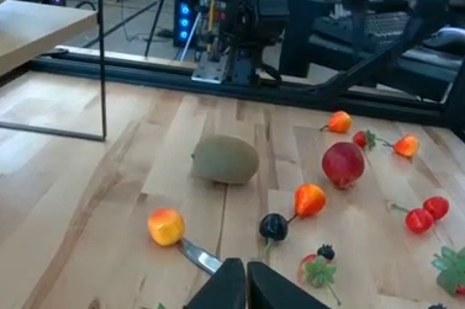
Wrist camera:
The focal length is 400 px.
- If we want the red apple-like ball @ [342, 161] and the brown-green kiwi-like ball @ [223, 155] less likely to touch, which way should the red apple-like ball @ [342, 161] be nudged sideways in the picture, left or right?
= right
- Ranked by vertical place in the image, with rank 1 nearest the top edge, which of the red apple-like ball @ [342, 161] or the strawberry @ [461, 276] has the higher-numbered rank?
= the strawberry
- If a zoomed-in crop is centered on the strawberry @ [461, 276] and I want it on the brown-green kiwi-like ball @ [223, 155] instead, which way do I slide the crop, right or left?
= left
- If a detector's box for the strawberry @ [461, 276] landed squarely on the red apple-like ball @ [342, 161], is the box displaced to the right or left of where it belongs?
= left
